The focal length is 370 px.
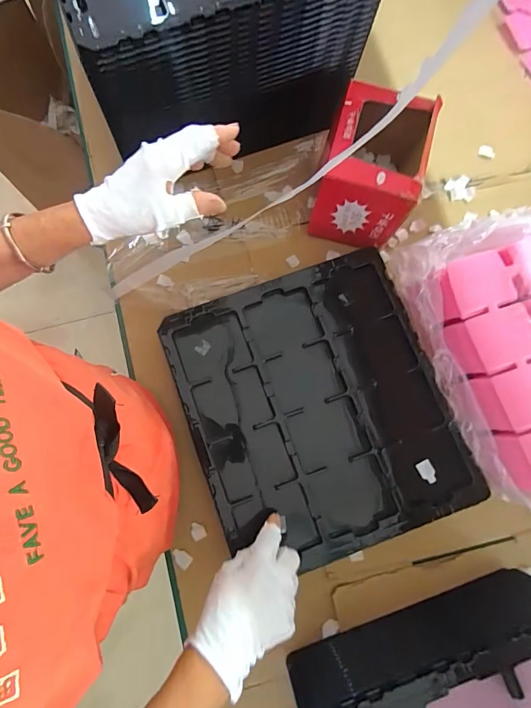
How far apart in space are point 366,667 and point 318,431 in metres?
0.267

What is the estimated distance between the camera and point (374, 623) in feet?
1.655

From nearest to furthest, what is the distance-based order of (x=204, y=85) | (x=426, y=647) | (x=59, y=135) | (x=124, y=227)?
1. (x=124, y=227)
2. (x=426, y=647)
3. (x=204, y=85)
4. (x=59, y=135)

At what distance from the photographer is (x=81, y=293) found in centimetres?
135.4

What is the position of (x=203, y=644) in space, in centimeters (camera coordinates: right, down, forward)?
(-5.9, 26.9, 33.9)

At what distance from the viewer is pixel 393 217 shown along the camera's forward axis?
1.711 feet

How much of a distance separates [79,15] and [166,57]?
9.9 cm

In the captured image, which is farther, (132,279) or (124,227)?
(132,279)

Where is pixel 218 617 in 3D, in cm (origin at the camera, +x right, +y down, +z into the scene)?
(-4.6, 25.4, 35.3)

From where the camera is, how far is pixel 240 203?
0.617 metres

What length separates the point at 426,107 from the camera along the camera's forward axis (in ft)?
1.660

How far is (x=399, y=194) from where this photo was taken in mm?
478

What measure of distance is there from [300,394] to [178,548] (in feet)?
0.894

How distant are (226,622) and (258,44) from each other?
65.0 centimetres

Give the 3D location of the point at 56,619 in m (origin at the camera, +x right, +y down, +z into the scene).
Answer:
(-0.102, 0.129, 0.172)

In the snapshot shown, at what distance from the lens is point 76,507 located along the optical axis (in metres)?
0.213

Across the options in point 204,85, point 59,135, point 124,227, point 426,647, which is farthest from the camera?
point 59,135

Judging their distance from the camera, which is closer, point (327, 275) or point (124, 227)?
point (124, 227)

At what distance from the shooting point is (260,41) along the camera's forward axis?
1.518 feet

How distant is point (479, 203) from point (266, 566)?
2.094 ft

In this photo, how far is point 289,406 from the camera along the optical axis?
1.687ft

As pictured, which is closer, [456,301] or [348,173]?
[348,173]

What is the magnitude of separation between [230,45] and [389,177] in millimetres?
251
